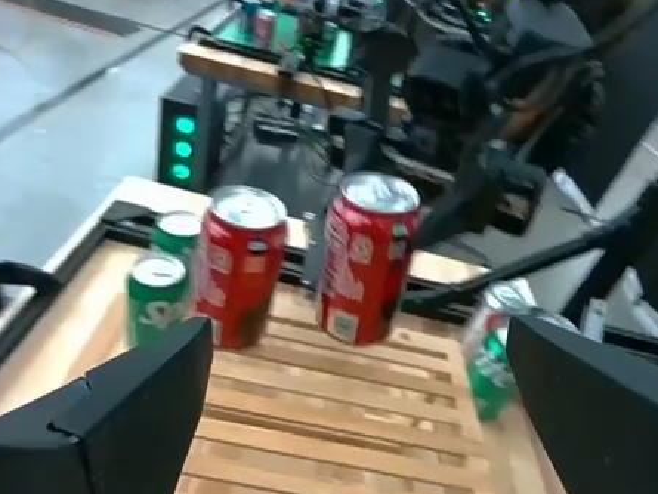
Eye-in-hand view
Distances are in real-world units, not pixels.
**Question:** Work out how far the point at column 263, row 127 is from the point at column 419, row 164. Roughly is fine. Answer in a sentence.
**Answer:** The point at column 263, row 127 and the point at column 419, row 164 are 2.4 m apart.

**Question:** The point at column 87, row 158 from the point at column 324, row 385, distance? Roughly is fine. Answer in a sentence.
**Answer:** As the crow flies, the point at column 87, row 158 to the point at column 324, row 385 is 2.5 m.

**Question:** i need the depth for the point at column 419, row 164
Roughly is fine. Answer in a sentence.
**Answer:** The scene depth at the point at column 419, row 164 is 0.4 m.

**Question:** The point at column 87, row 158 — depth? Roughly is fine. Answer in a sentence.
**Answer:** Looking through the camera, the point at column 87, row 158 is about 2.5 m away.

